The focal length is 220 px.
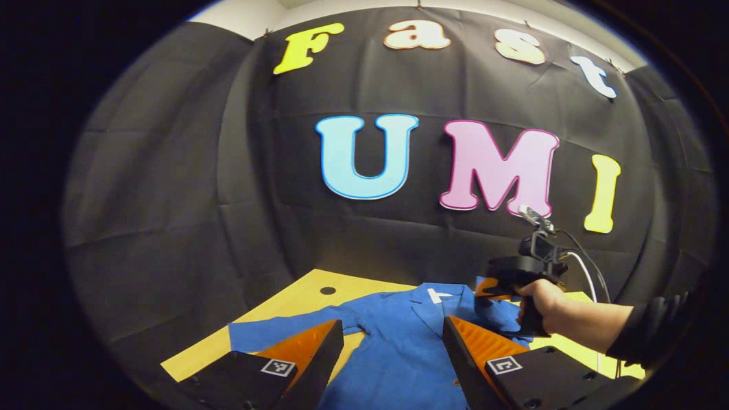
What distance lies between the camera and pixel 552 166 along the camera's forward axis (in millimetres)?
529

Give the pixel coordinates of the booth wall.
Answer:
(177,215)

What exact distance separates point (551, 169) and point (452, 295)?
643 millimetres

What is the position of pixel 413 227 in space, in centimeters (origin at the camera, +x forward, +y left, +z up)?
(75.7, -17.5, -8.9)

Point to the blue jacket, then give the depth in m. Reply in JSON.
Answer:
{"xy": [396, 371], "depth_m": 0.346}

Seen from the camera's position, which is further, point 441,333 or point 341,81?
point 341,81

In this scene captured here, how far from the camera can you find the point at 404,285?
817 millimetres

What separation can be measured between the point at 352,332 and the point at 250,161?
92.3 centimetres

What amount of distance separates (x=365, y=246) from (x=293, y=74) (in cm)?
93.3

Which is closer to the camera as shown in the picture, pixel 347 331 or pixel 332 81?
pixel 347 331

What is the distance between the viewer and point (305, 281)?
0.811 meters

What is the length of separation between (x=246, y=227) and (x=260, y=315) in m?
0.520

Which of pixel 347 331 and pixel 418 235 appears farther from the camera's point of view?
pixel 418 235

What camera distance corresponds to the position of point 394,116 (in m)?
0.699

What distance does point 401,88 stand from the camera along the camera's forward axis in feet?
2.184

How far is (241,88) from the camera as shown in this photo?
84.5cm

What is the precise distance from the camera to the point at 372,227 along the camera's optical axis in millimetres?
815

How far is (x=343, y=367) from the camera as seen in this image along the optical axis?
36.2 centimetres

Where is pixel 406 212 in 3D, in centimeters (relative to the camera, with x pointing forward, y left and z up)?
(75.6, -14.6, -2.8)
